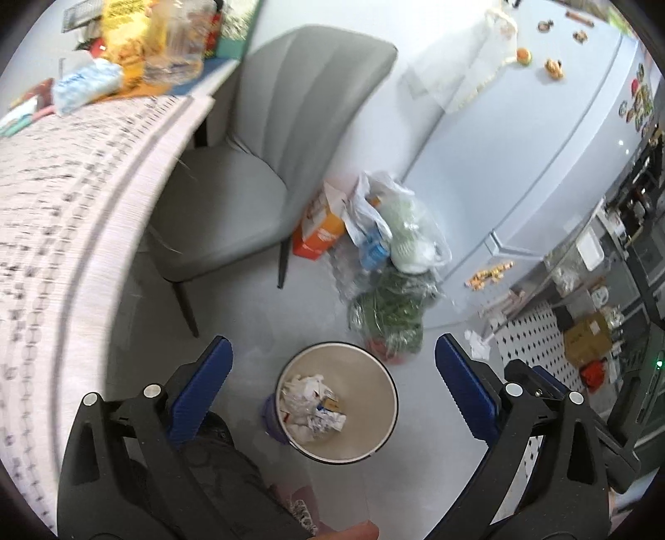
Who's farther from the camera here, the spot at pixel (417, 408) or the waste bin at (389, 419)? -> spot at pixel (417, 408)
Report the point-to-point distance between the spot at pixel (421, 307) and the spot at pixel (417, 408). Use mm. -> 457
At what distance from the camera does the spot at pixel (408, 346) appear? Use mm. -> 861
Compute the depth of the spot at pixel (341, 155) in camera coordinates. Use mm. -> 954
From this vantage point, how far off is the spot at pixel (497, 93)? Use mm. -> 539
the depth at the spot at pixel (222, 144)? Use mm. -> 719
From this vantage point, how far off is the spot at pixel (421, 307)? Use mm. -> 821
